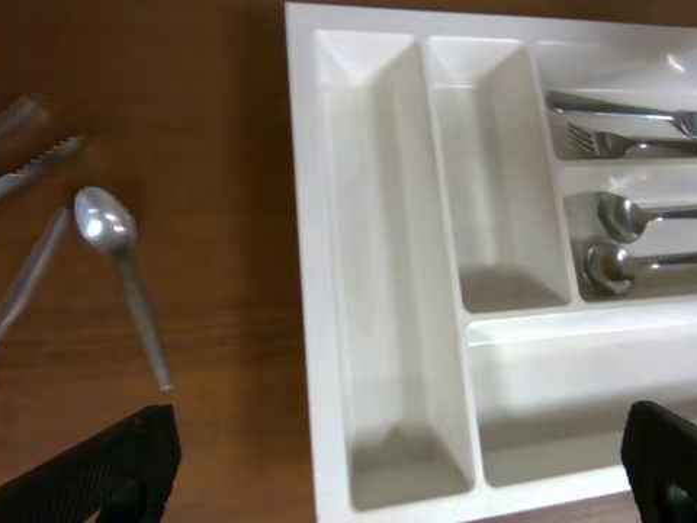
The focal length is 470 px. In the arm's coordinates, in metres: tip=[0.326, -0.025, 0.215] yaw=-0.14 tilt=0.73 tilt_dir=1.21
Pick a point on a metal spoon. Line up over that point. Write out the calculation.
Metal spoon: pixel (613, 266)
Spot straight below the gripper: (340, 399)
Error right in the picture ≈ 0.209 m
Error up in the picture ≈ 0.096 m
Picture right, in the arm's axes = (cos(yaw), sin(yaw)) = (cos(-0.14), sin(-0.14)) = (0.990, -0.140)
Picture up, in the arm's axes = (-sin(yaw), cos(yaw)) = (0.140, 0.990)
Move = error right · picture right + error up · picture up = 0.209 · (0.990, -0.140) + 0.096 · (0.140, 0.990) = (0.220, 0.066) m
Target = tip + move = (0.326, -0.025) + (0.220, 0.066) = (0.546, 0.041) m
Distance to move = √(0.220² + 0.066²) = 0.230 m
Lined up before moving (within 0.02 m)? 0.230 ≥ 0.02, so no
